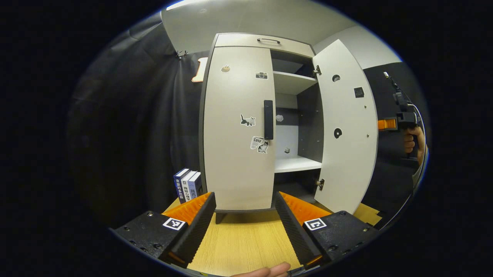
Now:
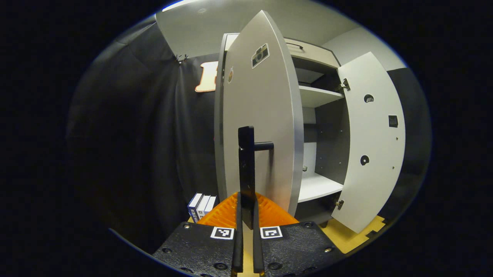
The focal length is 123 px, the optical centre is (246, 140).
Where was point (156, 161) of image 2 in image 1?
[152, 139]
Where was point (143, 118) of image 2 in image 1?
[146, 100]
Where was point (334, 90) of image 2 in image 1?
[310, 76]
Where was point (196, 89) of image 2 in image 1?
[192, 79]
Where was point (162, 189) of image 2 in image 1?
[154, 165]
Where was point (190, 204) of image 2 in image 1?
[176, 175]
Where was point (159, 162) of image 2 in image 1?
[155, 140]
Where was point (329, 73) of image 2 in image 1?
[308, 63]
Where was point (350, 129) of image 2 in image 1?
[323, 108]
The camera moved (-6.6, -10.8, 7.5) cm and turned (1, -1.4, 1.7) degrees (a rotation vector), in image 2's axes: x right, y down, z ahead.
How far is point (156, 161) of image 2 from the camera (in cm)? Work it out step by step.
Same point in image 1: (152, 139)
Lens distortion: too large to triangulate
Depth: about 50.4 cm
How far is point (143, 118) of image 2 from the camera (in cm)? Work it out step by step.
Same point in image 1: (146, 100)
Lens distortion: too large to triangulate
Depth: about 41.1 cm
